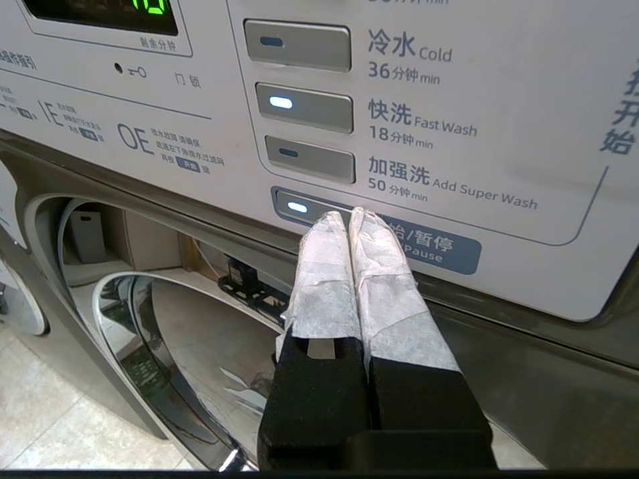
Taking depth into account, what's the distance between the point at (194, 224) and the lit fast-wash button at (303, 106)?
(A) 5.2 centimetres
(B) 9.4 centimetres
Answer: (B)
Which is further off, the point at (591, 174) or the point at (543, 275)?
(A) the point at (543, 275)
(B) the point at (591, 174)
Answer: (A)
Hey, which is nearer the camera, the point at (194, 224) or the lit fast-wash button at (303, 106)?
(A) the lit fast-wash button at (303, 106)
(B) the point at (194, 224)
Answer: (A)
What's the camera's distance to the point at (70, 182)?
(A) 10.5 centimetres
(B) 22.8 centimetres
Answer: (B)
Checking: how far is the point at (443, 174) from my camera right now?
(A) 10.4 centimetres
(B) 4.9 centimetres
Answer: (A)
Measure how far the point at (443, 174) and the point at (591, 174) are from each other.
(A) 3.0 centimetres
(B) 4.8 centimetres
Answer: (A)
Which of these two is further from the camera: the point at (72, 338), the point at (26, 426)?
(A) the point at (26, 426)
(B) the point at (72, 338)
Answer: (A)
